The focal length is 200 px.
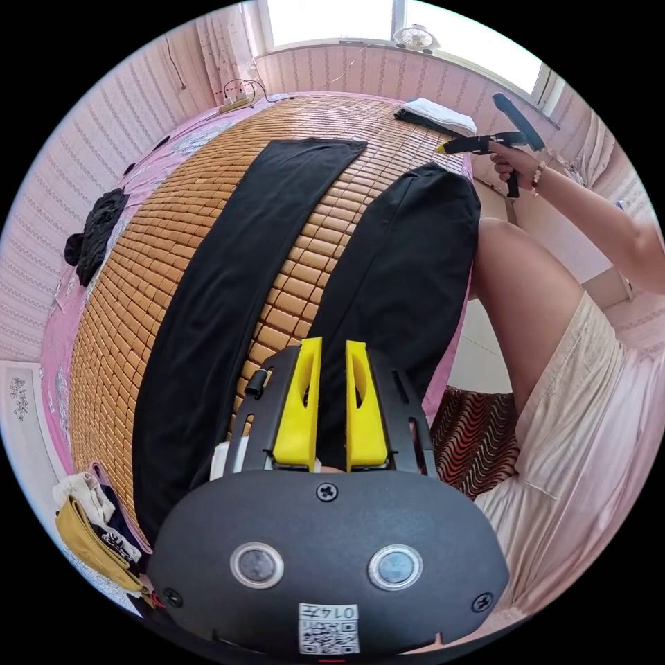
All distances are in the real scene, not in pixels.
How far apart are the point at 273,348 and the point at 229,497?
199 millimetres

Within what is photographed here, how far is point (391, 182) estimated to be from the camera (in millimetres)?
289

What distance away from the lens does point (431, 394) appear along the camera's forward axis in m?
0.23

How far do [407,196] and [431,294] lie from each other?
0.20 m

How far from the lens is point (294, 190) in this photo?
289 millimetres

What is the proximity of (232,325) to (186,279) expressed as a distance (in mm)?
139

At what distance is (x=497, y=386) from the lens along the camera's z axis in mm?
711

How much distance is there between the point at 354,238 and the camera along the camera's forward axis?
0.26m

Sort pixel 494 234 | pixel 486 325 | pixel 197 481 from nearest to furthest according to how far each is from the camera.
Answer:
1. pixel 197 481
2. pixel 494 234
3. pixel 486 325

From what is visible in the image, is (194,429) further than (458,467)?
No

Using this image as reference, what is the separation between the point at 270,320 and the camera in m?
0.24

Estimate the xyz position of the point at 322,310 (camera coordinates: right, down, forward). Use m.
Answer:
(-0.015, -0.034, 0.233)

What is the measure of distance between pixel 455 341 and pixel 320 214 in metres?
0.29

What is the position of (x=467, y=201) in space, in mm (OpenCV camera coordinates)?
(276, -285, 288)

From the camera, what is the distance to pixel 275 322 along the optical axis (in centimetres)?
23.9

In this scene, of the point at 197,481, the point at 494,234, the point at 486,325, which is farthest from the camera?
the point at 486,325

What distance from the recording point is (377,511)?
0.134ft

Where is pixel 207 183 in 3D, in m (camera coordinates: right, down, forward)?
(-0.312, -0.381, 0.320)

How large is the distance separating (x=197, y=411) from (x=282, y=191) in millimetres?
385

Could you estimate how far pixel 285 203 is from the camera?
0.28m

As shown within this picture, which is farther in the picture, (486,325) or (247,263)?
(486,325)

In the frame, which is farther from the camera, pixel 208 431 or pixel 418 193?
pixel 418 193

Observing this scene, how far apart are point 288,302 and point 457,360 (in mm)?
797
